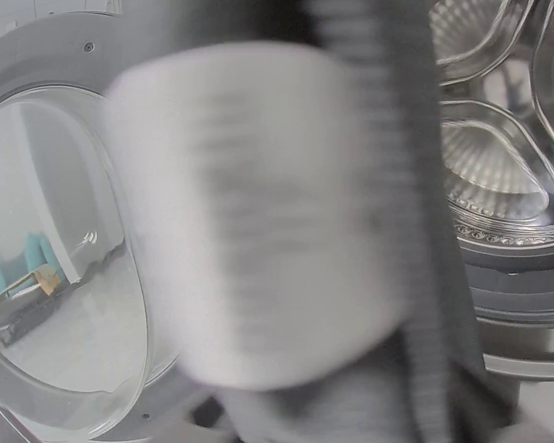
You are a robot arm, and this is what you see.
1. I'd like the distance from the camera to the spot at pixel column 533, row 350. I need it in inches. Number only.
4.9
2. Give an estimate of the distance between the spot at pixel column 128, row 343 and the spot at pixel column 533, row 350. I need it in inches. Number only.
14.1
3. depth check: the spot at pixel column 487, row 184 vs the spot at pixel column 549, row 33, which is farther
spot at pixel column 487, row 184
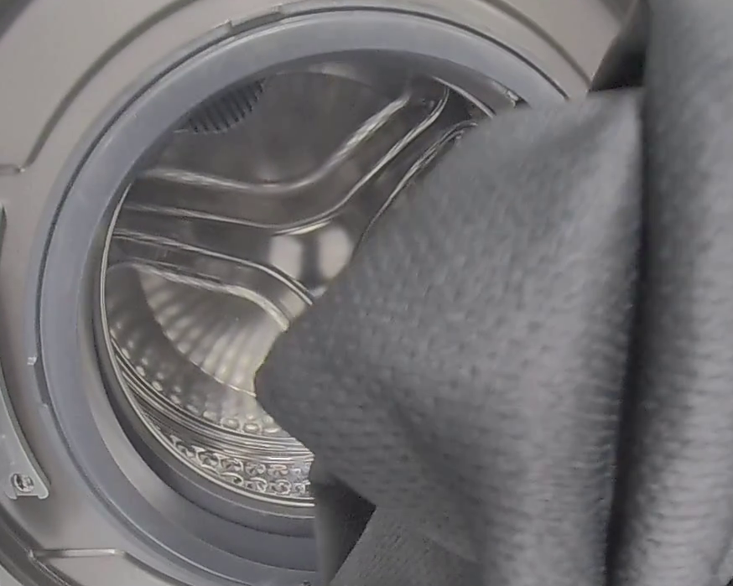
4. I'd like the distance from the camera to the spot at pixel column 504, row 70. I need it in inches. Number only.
7.3
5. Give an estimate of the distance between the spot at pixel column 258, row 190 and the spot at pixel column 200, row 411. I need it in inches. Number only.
9.4
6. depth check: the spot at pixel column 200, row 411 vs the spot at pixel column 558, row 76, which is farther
spot at pixel column 200, row 411
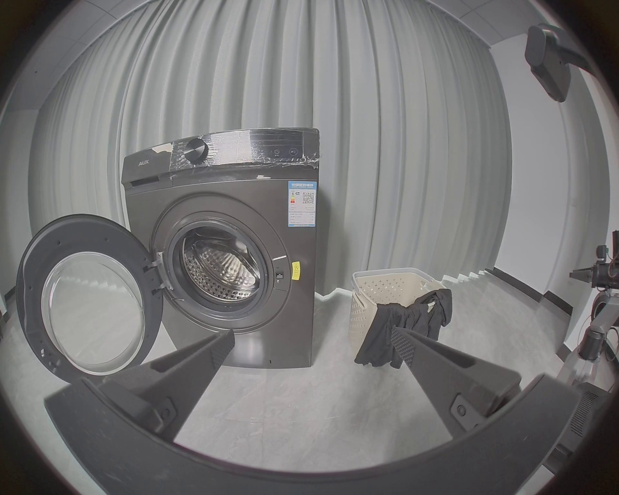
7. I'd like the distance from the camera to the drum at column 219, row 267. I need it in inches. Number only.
28.6
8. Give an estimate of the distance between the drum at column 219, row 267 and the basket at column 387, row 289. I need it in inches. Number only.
32.6
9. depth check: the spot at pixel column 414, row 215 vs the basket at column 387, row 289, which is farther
spot at pixel column 414, row 215
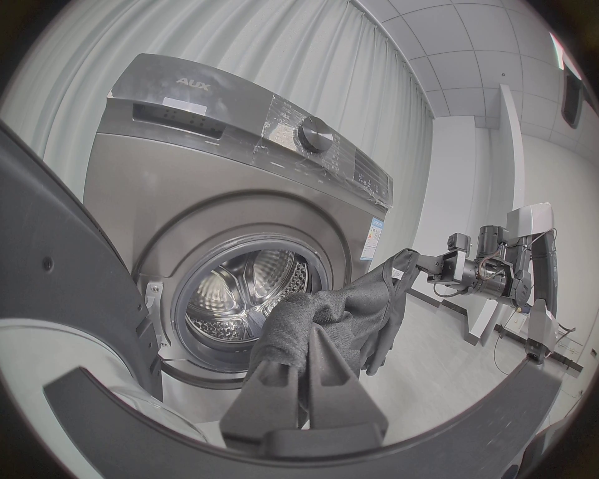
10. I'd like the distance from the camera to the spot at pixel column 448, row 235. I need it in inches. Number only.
67.1
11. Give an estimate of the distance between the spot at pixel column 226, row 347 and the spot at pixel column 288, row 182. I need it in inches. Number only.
15.5
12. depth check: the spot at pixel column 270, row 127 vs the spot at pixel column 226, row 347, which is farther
spot at pixel column 226, row 347
